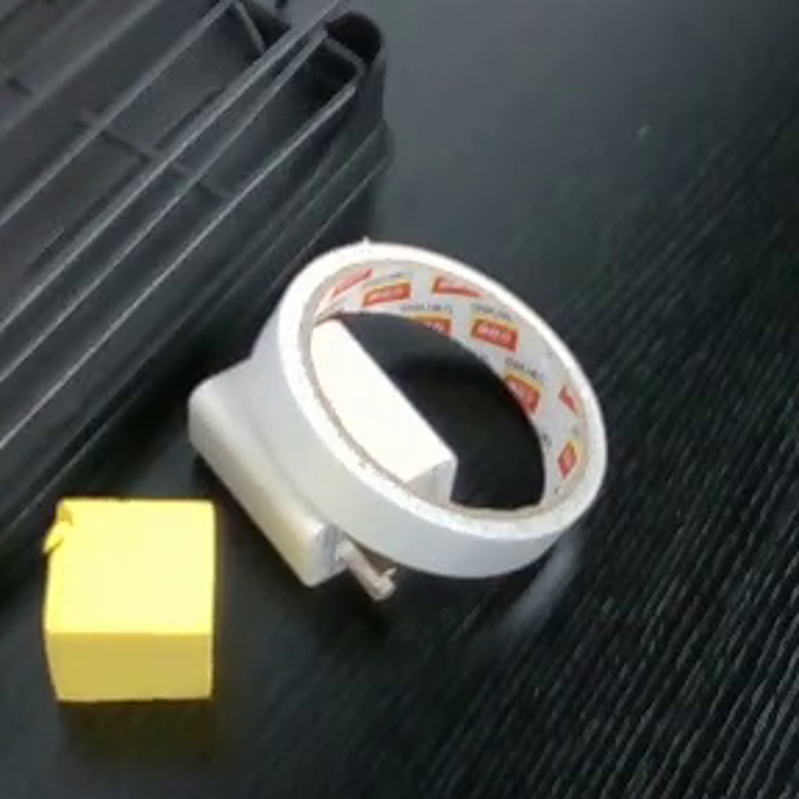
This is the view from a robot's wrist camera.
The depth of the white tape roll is 45.8 cm.
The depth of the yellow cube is 38.7 cm.
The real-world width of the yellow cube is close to 3.7 cm.
